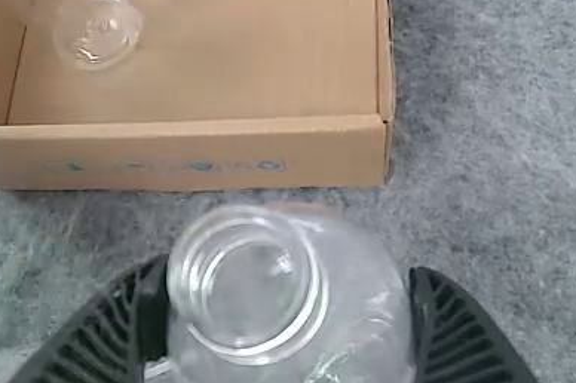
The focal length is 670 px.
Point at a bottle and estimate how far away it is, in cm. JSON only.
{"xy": [291, 328], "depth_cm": 12.7}
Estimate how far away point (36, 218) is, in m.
0.334
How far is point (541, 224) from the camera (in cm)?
30.0
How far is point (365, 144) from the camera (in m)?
0.262
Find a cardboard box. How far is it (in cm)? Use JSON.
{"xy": [254, 83], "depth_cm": 34.4}
